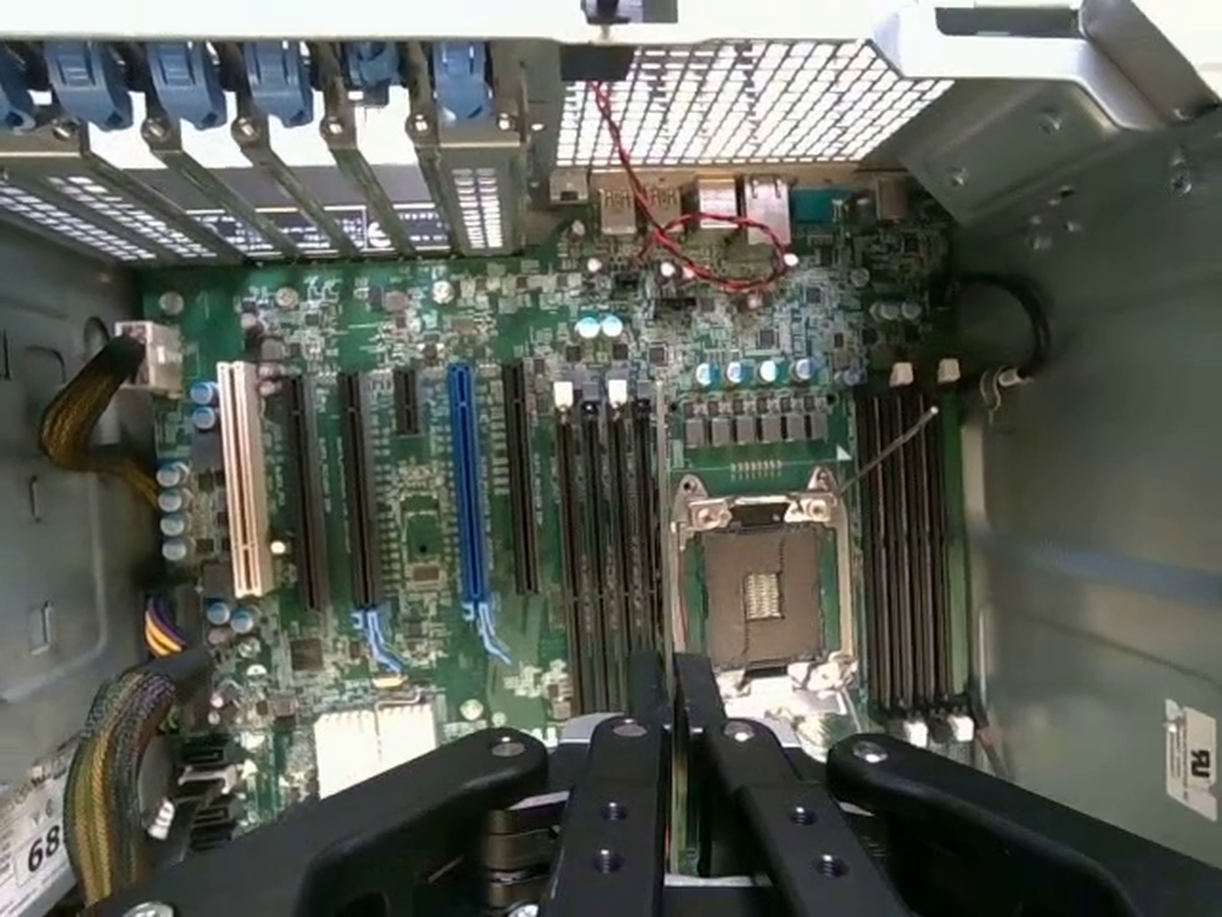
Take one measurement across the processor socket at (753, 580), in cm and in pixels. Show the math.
Actual size ≈ 7.7 cm
Edge pixels: (673, 584), (851, 576)
Size in pixels = √((851 − 673)² + (584 − 576)²) = 178 px
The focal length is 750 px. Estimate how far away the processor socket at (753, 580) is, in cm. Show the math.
Distance from the camera = focal length × actual size / size in pixels = 750 × 7.7 / 178 = 32.4 cm
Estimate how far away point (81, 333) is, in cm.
25.5
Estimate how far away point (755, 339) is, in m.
0.310
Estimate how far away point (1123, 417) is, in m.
0.233
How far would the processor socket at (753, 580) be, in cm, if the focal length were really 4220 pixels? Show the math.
Distance from the camera = focal length × actual size / size in pixels = 4220 × 7.7 / 178 = 182.6 cm
